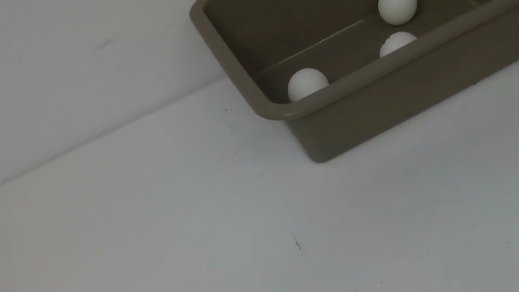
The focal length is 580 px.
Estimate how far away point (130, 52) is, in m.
0.568
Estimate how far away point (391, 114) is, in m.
0.497
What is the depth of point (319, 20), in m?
0.609
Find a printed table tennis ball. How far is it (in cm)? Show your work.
Position in the image: (402, 15)
Edge pixels: (378, 4), (416, 4)
Size in the image = 416 − 378 = 38 px
True size ≈ 3.9 cm
Depth = focal length × true size / size in the image = 580 × 3.9 / 38 = 59.5 cm
